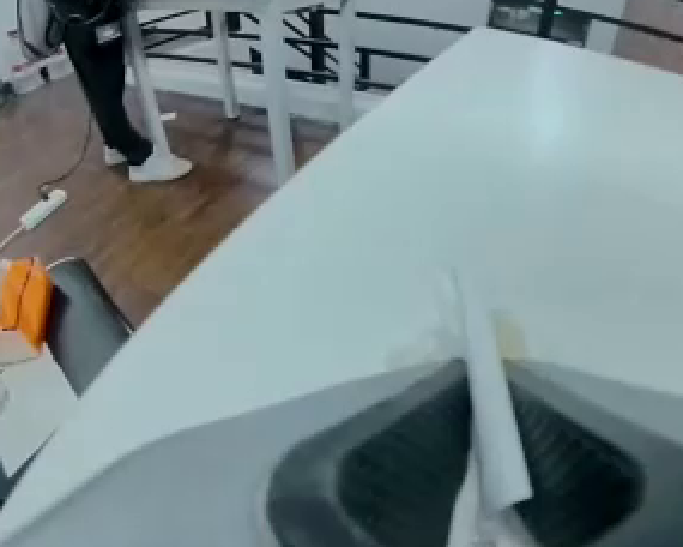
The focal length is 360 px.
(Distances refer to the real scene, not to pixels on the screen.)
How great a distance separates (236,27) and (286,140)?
90.56 inches

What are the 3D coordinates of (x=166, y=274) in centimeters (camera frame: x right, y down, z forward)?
(-53.2, 1.7, 113.8)

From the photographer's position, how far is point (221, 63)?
1.570m

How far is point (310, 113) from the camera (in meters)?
1.755

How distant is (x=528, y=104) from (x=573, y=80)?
0.126 m

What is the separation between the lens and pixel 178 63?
2144mm

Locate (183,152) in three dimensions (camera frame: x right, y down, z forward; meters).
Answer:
(-0.729, -0.504, 1.596)

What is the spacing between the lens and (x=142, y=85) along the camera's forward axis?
4.262ft

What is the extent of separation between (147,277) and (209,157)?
0.653 m

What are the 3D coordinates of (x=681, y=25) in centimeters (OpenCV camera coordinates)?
(301.3, -220.4, 179.1)

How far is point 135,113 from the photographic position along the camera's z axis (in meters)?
1.984

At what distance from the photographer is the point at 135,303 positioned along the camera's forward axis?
3.533 ft

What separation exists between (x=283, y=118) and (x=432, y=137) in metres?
0.974

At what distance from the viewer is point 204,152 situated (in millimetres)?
1585

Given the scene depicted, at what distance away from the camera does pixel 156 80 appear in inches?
82.62

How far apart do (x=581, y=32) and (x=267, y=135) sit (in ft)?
17.494

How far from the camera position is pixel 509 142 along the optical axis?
0.728 feet
